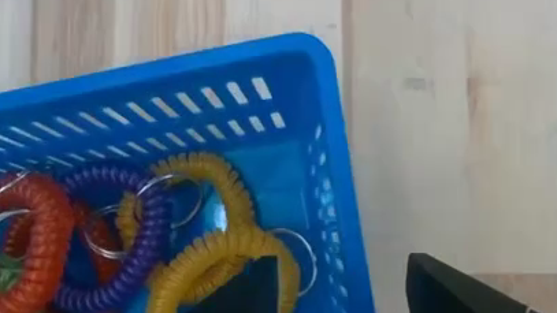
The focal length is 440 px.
Q1. Counting the purple coil located at (127,239) and the yellow coil located at (215,268), how many lie further left in the image than the yellow coil located at (215,268): none or one?
A. one
B. none
A1. A

Q2. Seen from the camera, is the motion right or left when the hand shifts sideways from where the yellow coil located at (215,268) is to where the purple coil located at (127,239) is?
A. right
B. left
A2. B

